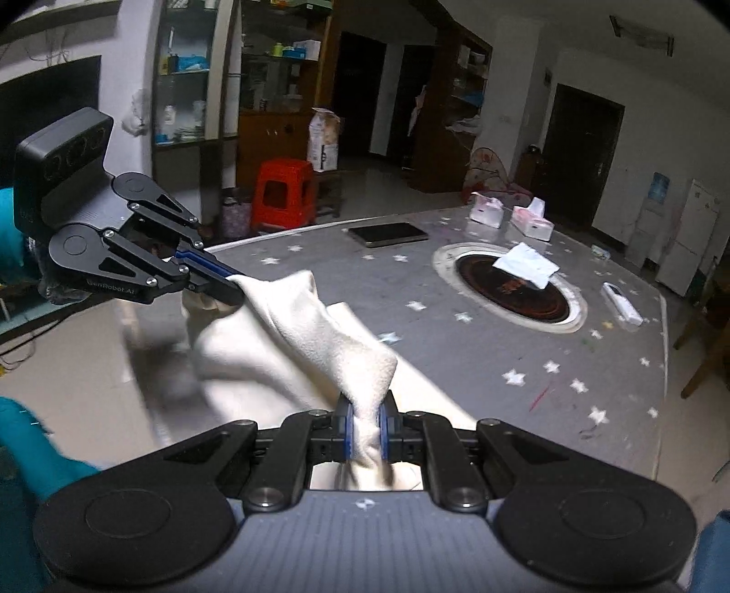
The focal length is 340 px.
more remote of point (197,184) and the round black hotplate seen at (513,287) = point (197,184)
point (148,113) distance from lens (feet) = 4.1
point (455,119) ↔ the round black hotplate seen at (513,287) distance (feet) = 12.7
